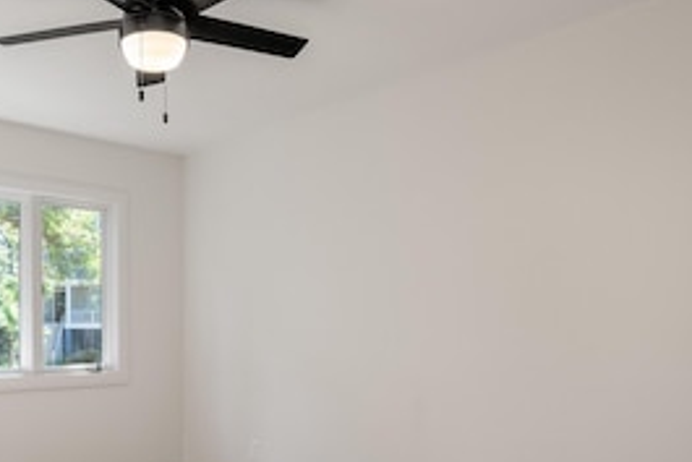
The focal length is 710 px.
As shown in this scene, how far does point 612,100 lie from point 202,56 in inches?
69.6

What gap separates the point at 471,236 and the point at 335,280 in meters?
0.87

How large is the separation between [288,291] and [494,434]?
1.55m

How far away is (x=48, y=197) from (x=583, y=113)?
9.96 feet

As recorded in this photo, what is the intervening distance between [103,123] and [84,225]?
76 centimetres

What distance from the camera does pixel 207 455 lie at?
475 centimetres

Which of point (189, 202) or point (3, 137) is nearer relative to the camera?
point (3, 137)

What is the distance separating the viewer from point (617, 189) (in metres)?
3.30

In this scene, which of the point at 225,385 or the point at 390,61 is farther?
the point at 225,385

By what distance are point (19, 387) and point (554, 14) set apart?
3412 millimetres

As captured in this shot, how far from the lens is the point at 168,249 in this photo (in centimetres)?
502

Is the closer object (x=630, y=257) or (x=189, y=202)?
(x=630, y=257)

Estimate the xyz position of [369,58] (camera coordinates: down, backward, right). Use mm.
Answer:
(-799, -3667, 65)

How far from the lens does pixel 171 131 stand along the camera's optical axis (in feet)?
15.0

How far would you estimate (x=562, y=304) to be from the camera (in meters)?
3.37

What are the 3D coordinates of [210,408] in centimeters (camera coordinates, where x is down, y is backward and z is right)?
(125, -479, -96)

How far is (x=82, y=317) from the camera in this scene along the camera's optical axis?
4563mm

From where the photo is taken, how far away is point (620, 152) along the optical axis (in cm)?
331

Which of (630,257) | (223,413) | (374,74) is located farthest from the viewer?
(223,413)

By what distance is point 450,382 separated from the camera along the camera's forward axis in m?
3.66

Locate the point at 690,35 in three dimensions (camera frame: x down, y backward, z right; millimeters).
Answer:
(-703, -3204, 1247)

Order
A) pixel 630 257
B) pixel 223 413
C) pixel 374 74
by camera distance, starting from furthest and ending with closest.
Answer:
pixel 223 413
pixel 374 74
pixel 630 257

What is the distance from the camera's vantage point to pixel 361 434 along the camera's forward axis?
3.96m
